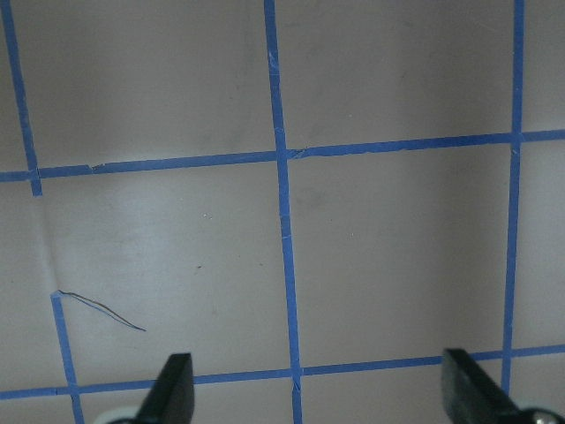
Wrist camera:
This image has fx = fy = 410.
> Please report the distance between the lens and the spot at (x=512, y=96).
Looks like 40.8 centimeters.
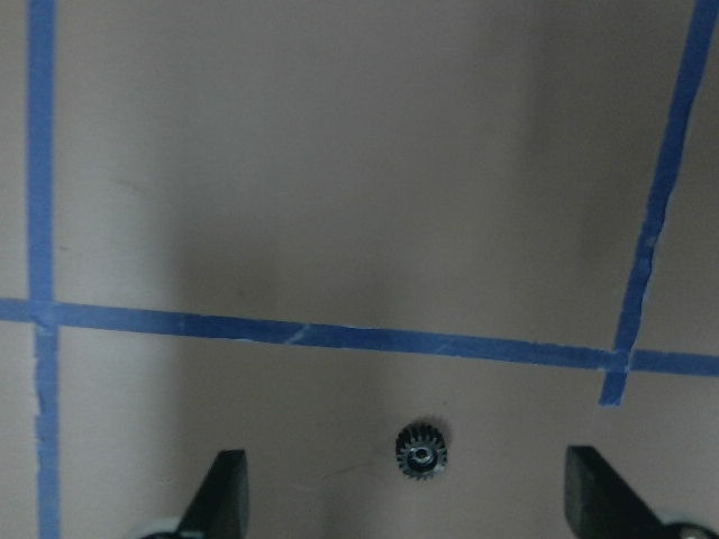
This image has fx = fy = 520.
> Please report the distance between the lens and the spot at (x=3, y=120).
Looks like 18.8 centimeters.
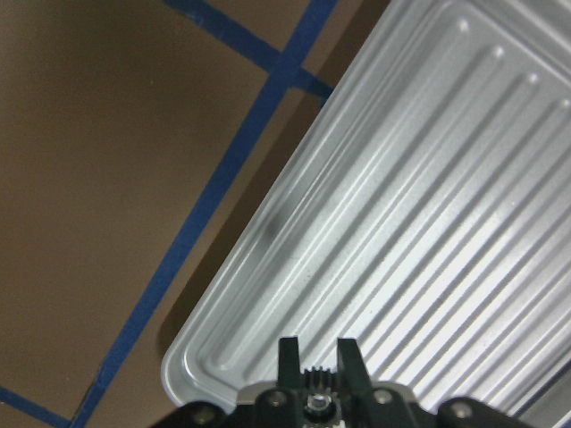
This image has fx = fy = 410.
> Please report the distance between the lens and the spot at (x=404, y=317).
Looks like 21.6 centimeters.
